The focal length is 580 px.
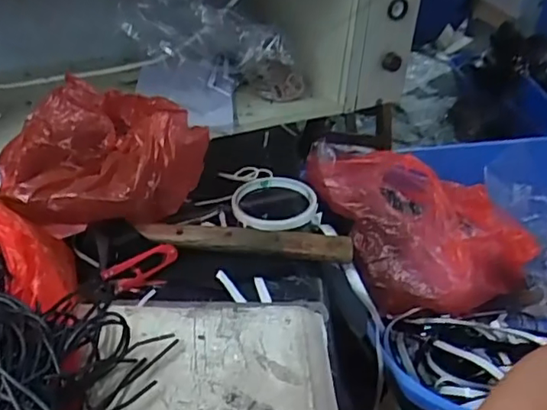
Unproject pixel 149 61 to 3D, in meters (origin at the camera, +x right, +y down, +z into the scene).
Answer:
(-0.168, -0.194, 0.786)

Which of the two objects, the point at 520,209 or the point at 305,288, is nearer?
the point at 305,288

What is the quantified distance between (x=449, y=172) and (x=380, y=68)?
0.238 metres

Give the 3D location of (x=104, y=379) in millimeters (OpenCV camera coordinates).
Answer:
(-110, 114, 379)

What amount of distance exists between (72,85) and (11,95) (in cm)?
21.4

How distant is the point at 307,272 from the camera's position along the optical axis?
1.692 ft

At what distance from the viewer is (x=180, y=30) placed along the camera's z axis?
684 millimetres

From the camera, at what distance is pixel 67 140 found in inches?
23.20

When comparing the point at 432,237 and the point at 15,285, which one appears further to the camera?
the point at 432,237

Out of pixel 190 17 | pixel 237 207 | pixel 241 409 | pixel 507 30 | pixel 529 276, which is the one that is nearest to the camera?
pixel 241 409

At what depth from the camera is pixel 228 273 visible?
49.4 centimetres

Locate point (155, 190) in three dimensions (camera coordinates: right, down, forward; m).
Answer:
(-0.102, -0.013, 0.501)

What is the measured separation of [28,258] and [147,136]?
161 mm

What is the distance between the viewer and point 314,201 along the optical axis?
0.583 m

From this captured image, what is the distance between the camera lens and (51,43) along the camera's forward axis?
0.833 meters

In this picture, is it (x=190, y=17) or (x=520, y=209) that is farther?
(x=520, y=209)

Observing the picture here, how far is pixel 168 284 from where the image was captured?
490 mm

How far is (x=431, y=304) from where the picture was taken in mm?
698

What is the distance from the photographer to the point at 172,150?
0.488 m

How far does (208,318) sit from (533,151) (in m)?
0.747

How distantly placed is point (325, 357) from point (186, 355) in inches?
3.91

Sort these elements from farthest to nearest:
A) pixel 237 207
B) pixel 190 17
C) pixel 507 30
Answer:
1. pixel 507 30
2. pixel 190 17
3. pixel 237 207

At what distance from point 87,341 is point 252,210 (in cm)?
25.6
